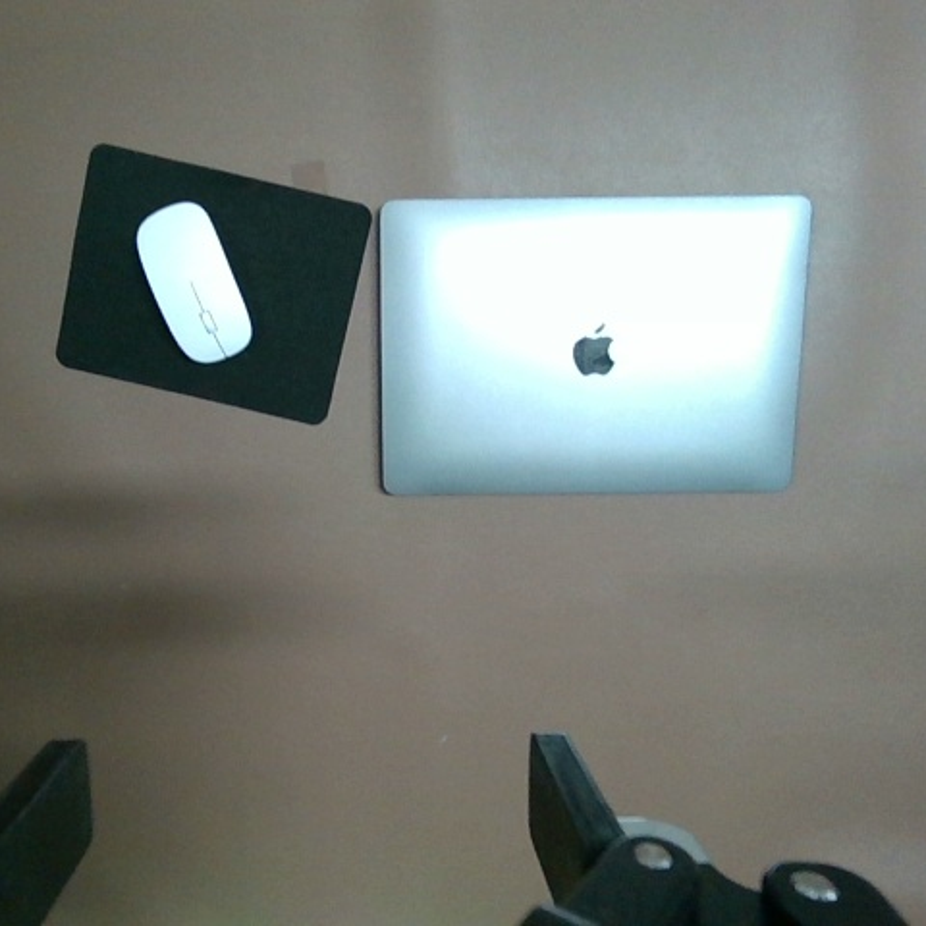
- the move, not forward, that aims the claw at the laptop at pixel (579, 346)? Answer in cm. Format: JSON Positive means right and down.
- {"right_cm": 16.7, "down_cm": -11.9}
- Please tell me how far I should go up or down in the gripper frame to center on the white mouse at pixel (182, 251). Answer in cm. Format: JSON Positive means down.
- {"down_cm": -18.3}
- Does the white mouse at pixel (182, 251) lie left or right of the jaws? Format: JSON
- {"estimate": "left"}
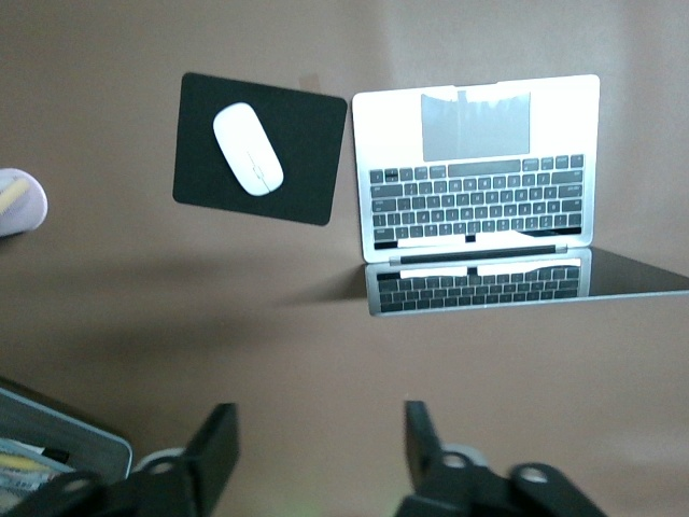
- the move, not forward, that aims the claw at the white mouse at pixel (240, 135)? Answer in cm. Format: JSON Use signs: + is right and down.
- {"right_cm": -12.0, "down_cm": -18.6}
- Please tell me how far I should go up or down in the gripper frame to center on the laptop at pixel (477, 175). Answer in cm. Format: JSON Count down as positive.
- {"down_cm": -14.1}
- Does the laptop at pixel (477, 175) lie left or right of the jaws? Format: JSON
- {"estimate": "right"}
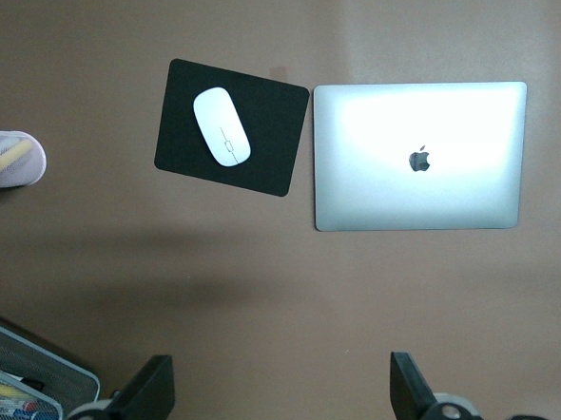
- the move, not forward, that aims the claw at the white mouse at pixel (219, 121)? Answer in cm. Format: JSON Use signs: + is right and down.
- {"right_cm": -11.4, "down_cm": -17.3}
- Please tell me how far I should go up or down in the gripper frame to center on the laptop at pixel (413, 156). Answer in cm. Format: JSON Count down as positive.
- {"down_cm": -12.6}
- Does the laptop at pixel (413, 156) lie left or right of the jaws? Format: JSON
- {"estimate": "right"}
